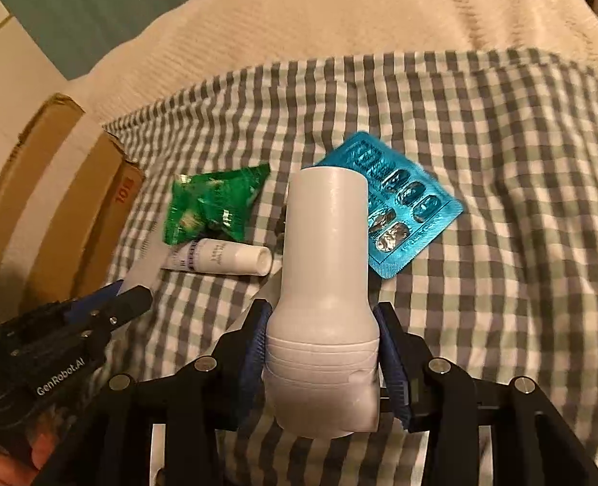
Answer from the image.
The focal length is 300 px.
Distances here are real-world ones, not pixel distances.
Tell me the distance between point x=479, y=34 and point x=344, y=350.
about 288 mm

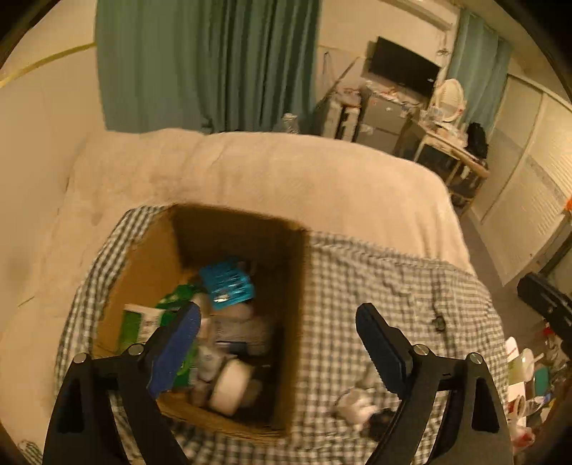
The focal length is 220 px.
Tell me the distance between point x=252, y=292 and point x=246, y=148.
about 417 mm

